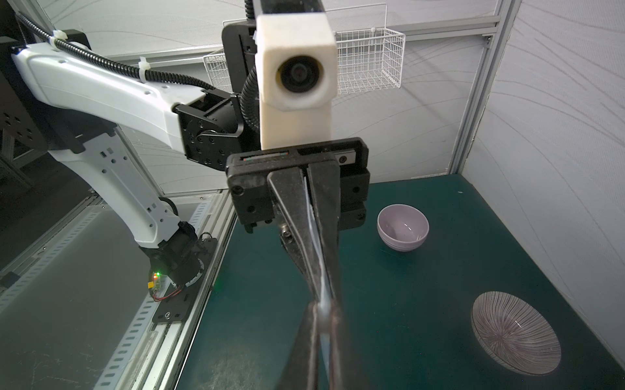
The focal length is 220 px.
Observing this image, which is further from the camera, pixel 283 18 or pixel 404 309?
pixel 404 309

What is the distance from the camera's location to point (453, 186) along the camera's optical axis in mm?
713

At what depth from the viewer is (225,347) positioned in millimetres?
413

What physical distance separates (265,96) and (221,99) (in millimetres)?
173

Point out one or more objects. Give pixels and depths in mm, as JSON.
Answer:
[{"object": "purple bowl", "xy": [402, 227], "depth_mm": 575}]

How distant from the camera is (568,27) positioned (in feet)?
1.322

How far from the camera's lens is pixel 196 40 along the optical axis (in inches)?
21.00

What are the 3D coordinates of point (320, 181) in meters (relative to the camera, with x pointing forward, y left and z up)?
(0.131, 0.000, 0.005)

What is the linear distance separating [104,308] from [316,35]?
0.683 meters

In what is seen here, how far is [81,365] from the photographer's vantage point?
405mm

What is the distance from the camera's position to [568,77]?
0.410 m

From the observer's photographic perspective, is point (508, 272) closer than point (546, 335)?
No

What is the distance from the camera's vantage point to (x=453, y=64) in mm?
577

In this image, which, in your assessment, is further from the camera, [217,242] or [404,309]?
[217,242]

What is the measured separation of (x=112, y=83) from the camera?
228 mm

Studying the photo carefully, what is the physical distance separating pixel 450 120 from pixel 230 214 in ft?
2.362

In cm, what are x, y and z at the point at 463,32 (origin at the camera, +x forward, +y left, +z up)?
(52.5, -34.1, 35.1)

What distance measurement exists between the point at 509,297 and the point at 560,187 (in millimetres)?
238
